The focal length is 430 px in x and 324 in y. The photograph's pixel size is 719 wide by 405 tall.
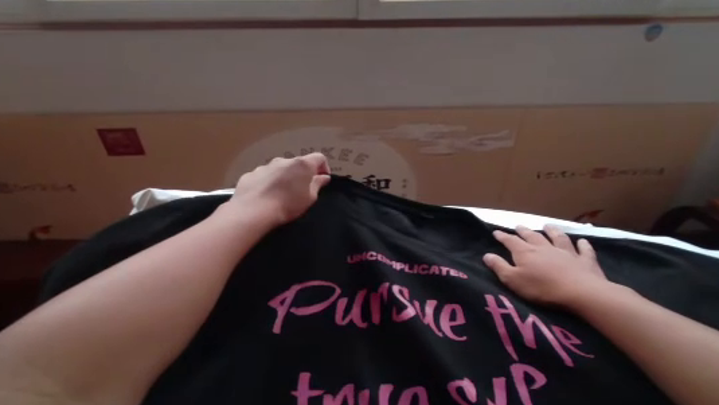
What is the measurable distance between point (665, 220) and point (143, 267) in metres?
1.546

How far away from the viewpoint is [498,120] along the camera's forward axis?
125.7 cm

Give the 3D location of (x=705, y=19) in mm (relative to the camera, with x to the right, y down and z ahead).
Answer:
(858, -599, 1137)

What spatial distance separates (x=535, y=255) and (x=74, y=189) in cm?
130.0

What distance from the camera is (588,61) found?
118.0 cm

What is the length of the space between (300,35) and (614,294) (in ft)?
3.550

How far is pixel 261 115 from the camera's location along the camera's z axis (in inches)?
46.71

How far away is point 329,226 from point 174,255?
8.26 inches

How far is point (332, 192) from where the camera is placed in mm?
504

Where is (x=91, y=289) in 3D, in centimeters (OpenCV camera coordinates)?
(-14.3, 6.2, 22.1)

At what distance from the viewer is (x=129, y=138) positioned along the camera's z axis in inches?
46.91

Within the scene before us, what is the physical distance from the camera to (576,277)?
0.391 m

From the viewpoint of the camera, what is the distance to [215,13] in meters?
1.074

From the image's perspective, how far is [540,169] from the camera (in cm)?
137.1

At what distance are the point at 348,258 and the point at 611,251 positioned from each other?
0.300m

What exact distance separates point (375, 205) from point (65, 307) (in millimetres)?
343

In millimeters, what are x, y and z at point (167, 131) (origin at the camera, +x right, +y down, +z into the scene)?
(-526, -253, 1188)

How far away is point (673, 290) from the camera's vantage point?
0.416m
